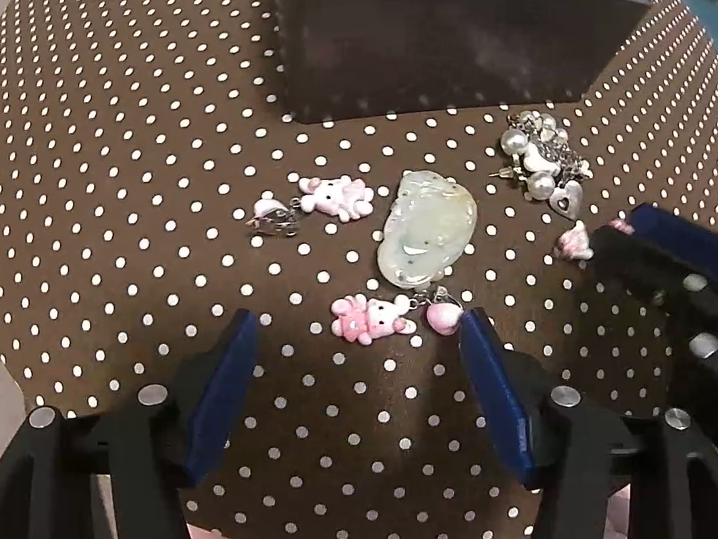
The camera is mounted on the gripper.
Between the dark metal tin located at (448, 36) and the round table located at (112, 141), the nearer to the camera turns out to be the dark metal tin.
The distance from the pink bunny charm located at (372, 318) to the pale jade pendant located at (428, 234) is 33mm.
To grasp the pale jade pendant located at (428, 234), the gripper must open about 28mm.
